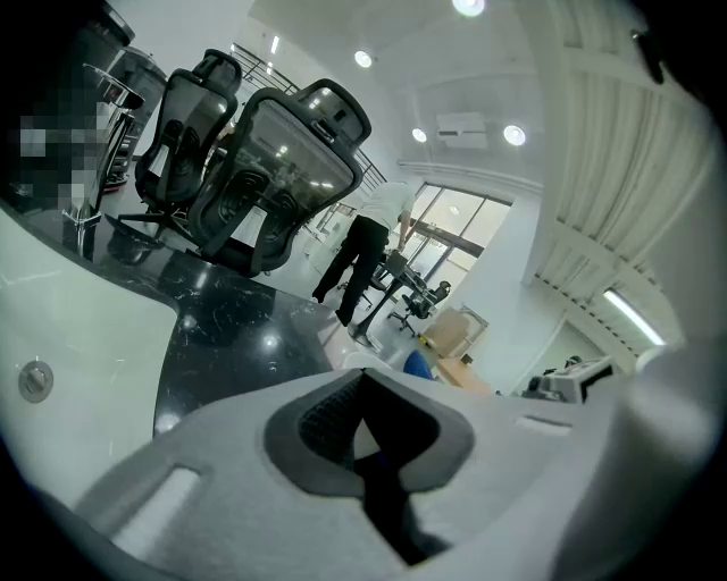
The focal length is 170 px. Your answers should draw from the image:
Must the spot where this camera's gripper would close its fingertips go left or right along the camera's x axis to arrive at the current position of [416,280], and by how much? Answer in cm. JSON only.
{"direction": "right", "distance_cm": 46.7}

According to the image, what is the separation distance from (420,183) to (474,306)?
4639 mm

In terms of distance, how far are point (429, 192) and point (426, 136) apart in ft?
5.954

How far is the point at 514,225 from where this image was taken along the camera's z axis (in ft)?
10.336

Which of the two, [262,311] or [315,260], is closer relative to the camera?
[262,311]

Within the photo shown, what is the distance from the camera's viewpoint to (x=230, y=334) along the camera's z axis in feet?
0.524

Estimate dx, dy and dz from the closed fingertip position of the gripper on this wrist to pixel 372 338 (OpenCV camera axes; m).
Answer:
(0.089, 0.511, 1.730)

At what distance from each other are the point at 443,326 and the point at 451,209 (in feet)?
11.322

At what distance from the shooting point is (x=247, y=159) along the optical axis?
45.5 cm

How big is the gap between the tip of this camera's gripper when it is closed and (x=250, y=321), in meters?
0.178

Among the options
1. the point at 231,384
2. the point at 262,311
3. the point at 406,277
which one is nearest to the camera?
the point at 231,384

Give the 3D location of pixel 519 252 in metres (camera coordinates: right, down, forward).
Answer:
(3.443, -0.776, 2.965)

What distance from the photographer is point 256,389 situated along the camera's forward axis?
13.2 centimetres

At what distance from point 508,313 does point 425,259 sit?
246.5 centimetres

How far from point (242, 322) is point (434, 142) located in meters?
6.521

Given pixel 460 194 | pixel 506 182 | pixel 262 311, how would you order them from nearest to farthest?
pixel 262 311 → pixel 506 182 → pixel 460 194

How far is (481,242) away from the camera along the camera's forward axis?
3.813 m

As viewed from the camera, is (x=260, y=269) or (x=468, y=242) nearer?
(x=260, y=269)

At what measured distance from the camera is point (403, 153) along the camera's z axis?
4957 mm

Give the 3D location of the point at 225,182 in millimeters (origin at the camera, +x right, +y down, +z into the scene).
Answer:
(-519, -399, 482)

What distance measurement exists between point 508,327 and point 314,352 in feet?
12.999

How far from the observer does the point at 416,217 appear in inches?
204.24

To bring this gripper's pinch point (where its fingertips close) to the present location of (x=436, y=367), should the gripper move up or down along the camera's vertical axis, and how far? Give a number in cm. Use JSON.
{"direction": "down", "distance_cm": 47.1}

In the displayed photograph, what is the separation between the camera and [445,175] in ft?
14.650

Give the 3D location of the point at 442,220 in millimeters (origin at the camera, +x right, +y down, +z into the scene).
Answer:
(2319, -1966, 4577)

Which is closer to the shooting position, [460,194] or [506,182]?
[506,182]

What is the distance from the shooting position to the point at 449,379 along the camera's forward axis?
3.079ft
